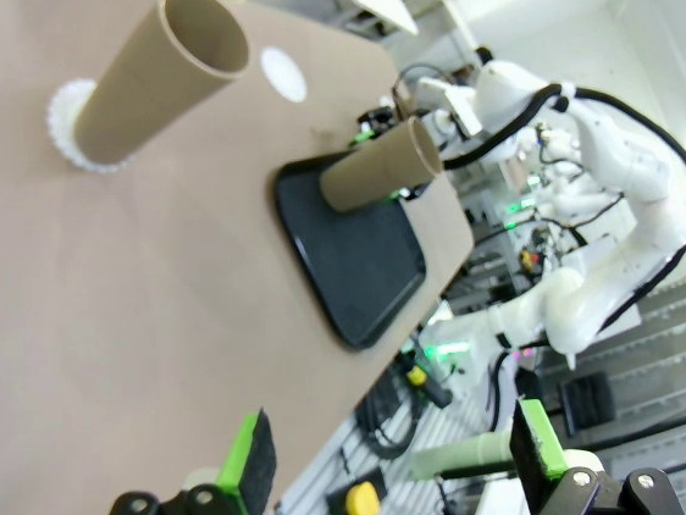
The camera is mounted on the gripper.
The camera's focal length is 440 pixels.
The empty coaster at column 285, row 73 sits 65 centimetres from the camera.
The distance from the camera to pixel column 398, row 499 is 77 centimetres.
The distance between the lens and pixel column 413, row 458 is 85 centimetres.
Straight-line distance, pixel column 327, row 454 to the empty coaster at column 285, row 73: 61 centimetres.
